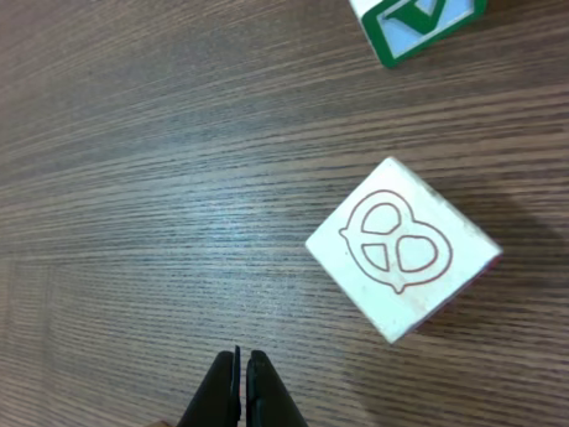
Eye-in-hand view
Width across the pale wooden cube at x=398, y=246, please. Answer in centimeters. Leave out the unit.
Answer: 3
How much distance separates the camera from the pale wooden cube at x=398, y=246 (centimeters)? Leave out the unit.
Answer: 9
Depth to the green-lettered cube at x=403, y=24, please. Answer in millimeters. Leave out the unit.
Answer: 107
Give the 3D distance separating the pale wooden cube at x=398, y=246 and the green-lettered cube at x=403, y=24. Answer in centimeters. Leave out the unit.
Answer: 6
